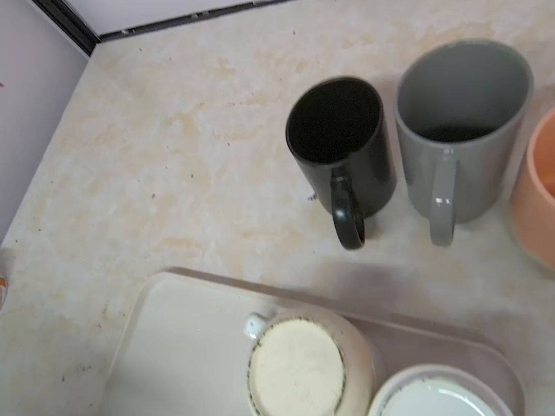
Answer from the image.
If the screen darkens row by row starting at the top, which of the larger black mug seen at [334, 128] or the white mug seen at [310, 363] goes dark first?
The larger black mug

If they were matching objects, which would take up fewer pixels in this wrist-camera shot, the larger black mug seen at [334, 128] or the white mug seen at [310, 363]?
The larger black mug

